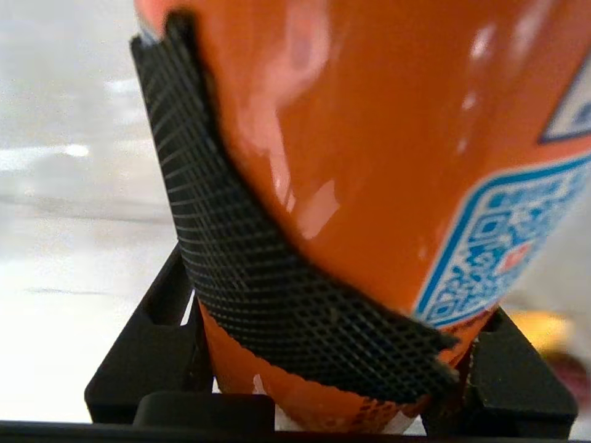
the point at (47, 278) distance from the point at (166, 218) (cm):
15
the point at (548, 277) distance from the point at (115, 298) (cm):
66
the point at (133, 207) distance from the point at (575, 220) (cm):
61
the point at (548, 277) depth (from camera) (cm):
66
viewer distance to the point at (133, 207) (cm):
42
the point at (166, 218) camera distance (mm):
435
